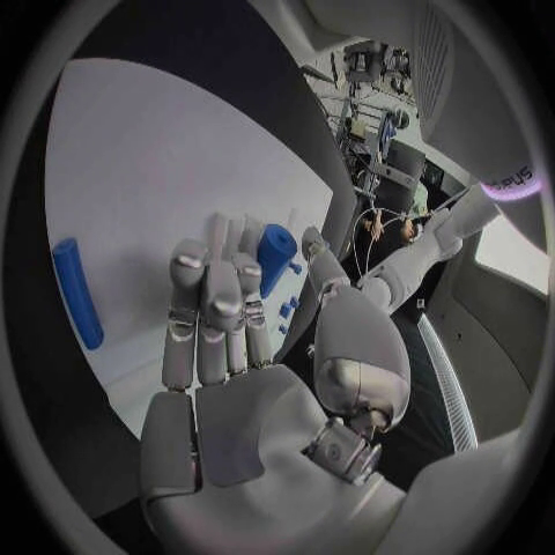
**Which of the spot at <238, 112> and the short blue cylinder at <276, 257> is at the front, depth-wise?**
The spot at <238, 112>.

**The spot at <165, 176> and the spot at <326, 170>: which one is nearer to the camera?**
The spot at <165, 176>.

**Give the depth of the spot at <280, 319> relative to the camera.**
34.4 cm.

**nearer the camera? the spot at <220, 180> or the spot at <269, 302>**
The spot at <220, 180>.

**What's the distance between the spot at <254, 154> and the short blue cylinder at <276, 257>?**
7.7 cm.

